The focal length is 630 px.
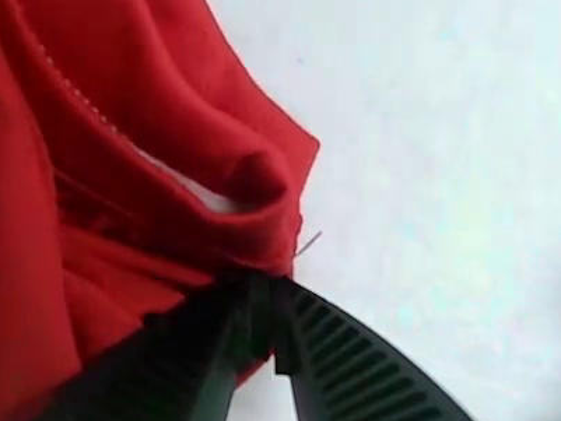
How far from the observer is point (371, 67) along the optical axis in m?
0.125

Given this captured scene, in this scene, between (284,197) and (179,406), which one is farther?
(284,197)

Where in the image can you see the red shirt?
(11, 146)

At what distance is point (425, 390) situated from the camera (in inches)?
3.73

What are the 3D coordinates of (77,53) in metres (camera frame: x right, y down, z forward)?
(-0.037, -0.028, 0.115)

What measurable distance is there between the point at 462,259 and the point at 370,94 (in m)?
0.039

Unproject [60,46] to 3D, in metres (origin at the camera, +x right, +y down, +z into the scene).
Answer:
(-0.040, -0.030, 0.115)

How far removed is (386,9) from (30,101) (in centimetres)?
7.0

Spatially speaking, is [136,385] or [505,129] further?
[505,129]

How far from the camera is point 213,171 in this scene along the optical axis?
0.394ft

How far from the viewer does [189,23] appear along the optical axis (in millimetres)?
118

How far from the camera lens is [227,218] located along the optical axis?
0.120m

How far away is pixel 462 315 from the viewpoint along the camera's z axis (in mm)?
129

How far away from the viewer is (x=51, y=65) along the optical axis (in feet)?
0.379

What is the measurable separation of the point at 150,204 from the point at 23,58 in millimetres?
34

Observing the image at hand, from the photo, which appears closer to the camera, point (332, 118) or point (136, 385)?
point (136, 385)

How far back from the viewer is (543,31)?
0.416 feet

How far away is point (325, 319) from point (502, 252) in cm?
4.2
